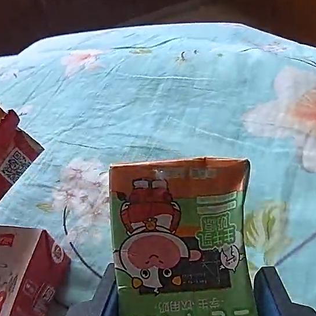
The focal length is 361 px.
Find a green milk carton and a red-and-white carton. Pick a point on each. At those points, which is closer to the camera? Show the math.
Green milk carton: at (187, 288), depth ≈ 10.2 cm
Red-and-white carton: at (1, 294), depth ≈ 13.9 cm
Comparison: 10.2 < 13.9
Closer to the camera: green milk carton
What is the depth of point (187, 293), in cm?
10.2
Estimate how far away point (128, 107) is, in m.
0.24
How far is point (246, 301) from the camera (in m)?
0.10
